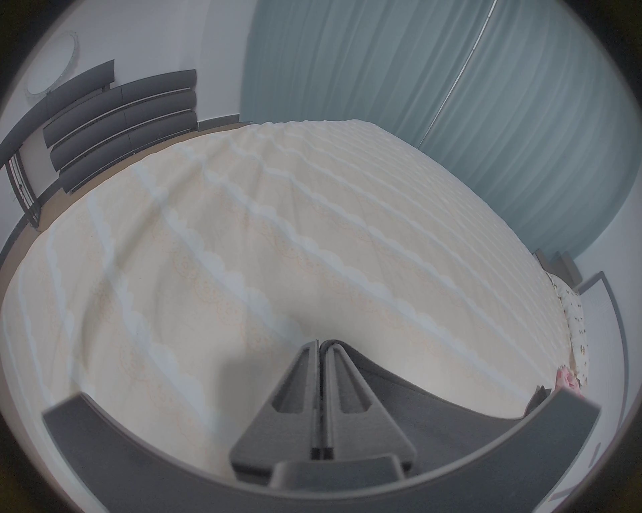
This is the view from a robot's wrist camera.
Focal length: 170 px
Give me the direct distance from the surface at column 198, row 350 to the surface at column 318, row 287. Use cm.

~10.3 cm

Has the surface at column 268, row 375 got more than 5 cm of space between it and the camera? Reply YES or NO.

YES

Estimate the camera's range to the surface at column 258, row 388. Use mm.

~91 mm

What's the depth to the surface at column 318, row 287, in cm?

~14.7 cm

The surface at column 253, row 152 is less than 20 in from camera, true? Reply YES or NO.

YES

